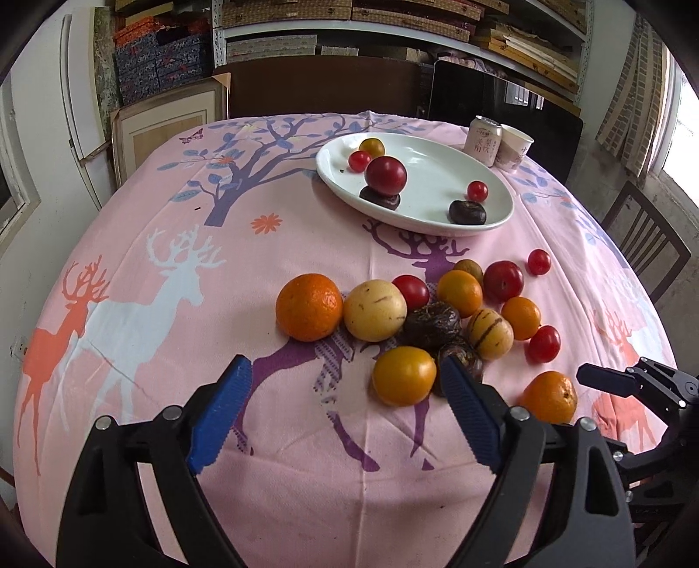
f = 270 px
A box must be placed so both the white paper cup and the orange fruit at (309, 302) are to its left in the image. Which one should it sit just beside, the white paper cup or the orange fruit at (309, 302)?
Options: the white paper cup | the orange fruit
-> the white paper cup
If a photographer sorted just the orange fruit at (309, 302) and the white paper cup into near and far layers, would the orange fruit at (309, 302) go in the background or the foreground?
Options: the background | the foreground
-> the foreground
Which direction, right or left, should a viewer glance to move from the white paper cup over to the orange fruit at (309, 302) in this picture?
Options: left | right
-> left
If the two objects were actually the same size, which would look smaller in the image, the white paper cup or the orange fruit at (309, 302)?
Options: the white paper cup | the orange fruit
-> the white paper cup
